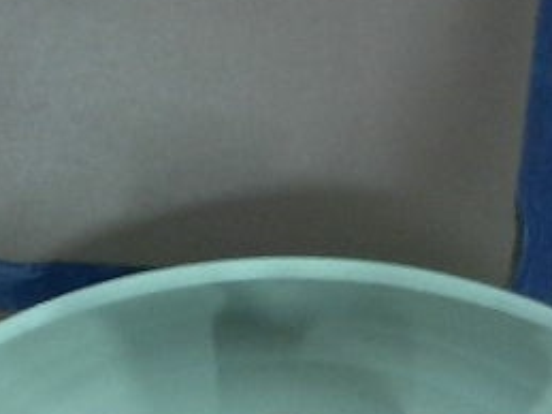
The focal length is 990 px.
viewer distance to the spot at pixel x=165, y=182: 17.1 centimeters
lens-to-spot at pixel x=489, y=261 distance: 17.5 centimeters
depth at the spot at pixel x=446, y=9: 16.3 centimeters
straight-line distance the spot at pixel x=107, y=235 to the spot at pixel x=489, y=261: 6.7 centimeters
depth at the spot at pixel x=384, y=118: 16.8 centimeters
distance from camera to the spot at pixel x=107, y=235: 17.3 centimeters
line length the spot at pixel x=380, y=7 to the spot at pixel x=15, y=261: 7.7 centimeters
